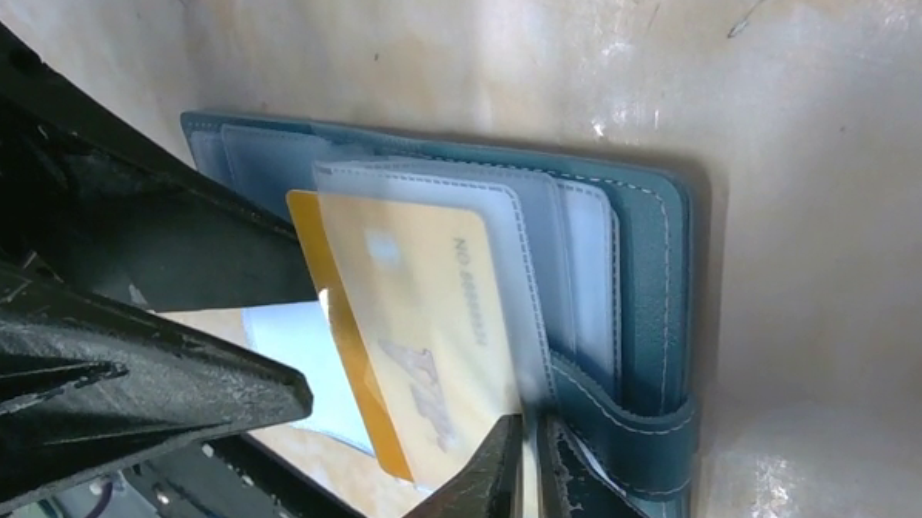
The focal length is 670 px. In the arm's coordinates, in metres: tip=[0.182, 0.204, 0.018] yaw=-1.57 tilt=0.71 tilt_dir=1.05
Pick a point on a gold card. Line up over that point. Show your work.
Gold card: at (401, 264)
Spot straight below the gripper: (553, 408)
Offset right in the picture ≈ -0.028 m
Offset up in the picture ≈ 0.035 m
Picture right, in the arm's axes = (cos(yaw), sin(yaw)) = (cos(-1.57), sin(-1.57)) = (0.001, -1.000)
Picture up, in the arm's axes = (-sin(yaw), cos(yaw)) = (1.000, 0.001)
Move = offset right × picture right + offset up × picture up = -0.028 × (0.001, -1.000) + 0.035 × (1.000, 0.001) = (0.035, 0.028) m
New position = tip + move = (0.182, 0.204) + (0.035, 0.028) = (0.217, 0.232) m
Length of the move = √(0.035² + 0.028²) = 0.045 m
Lined up before moving (within 0.02 m)? 0.045 ≥ 0.02, so no
